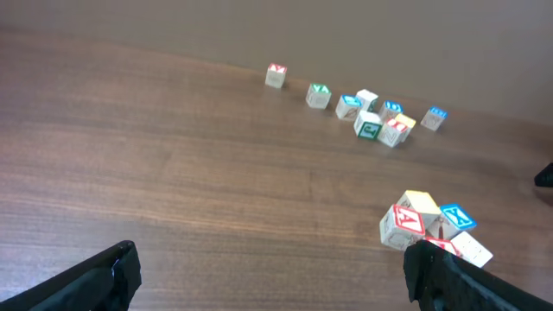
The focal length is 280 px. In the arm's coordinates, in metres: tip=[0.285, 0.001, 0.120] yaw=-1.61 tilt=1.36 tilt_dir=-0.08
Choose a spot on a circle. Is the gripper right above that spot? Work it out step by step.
Circle: at (432, 228)
Spot straight below the gripper: below the image
Error right in the image ≈ 0.190 m
Error up in the image ≈ 0.132 m
Image right, in the arm's axes = (cos(yaw), sin(yaw)) = (cos(-1.61), sin(-1.61)) = (-0.039, -0.999)
Image up, in the arm's axes = (-sin(yaw), cos(yaw)) = (0.999, -0.039)
Move = error right * image right + error up * image up = 0.190 * (-0.039, -0.999) + 0.132 * (0.999, -0.039) = (0.124, -0.195) m
New position = tip + move = (0.285, 0.001) + (0.124, -0.195) = (0.409, -0.194) m
Distance to move = sqrt(0.124^2 + (-0.195)^2) = 0.231 m
Lined up (within 0.02 m)? 0.231 >= 0.02, so no
